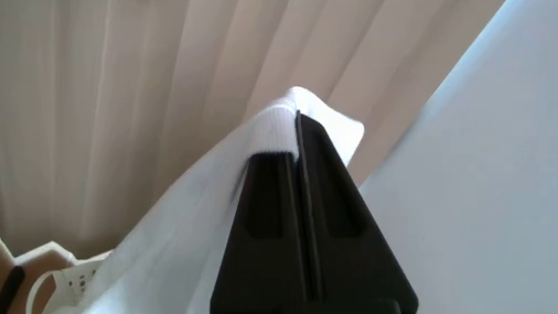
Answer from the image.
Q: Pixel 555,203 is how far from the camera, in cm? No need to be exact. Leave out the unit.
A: 59
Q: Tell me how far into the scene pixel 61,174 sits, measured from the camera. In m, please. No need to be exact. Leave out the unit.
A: 1.03
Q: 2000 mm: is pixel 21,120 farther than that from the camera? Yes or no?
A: No.
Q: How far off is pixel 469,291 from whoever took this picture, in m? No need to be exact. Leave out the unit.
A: 0.70
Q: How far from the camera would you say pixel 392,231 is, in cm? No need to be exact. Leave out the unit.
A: 94
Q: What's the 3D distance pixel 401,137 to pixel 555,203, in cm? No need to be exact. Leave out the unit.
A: 41
